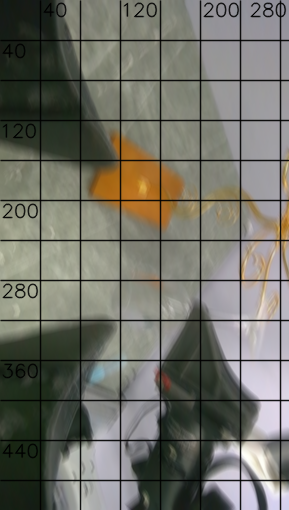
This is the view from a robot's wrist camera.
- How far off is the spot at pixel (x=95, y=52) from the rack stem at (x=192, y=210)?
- 0.299 metres
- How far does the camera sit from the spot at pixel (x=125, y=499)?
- 0.629 metres
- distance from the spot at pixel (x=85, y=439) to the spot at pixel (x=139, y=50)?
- 0.707 metres
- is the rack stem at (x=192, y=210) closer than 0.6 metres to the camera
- Yes
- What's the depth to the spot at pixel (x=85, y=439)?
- 0.469 metres
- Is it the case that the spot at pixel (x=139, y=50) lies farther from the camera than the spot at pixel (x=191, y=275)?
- No
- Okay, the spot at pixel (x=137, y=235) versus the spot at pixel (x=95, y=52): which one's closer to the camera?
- The spot at pixel (x=95, y=52)
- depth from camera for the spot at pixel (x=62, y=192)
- 0.457 metres
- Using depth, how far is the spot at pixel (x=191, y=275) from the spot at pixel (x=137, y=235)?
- 0.260 metres
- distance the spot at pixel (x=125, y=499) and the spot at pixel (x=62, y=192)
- 0.738 metres
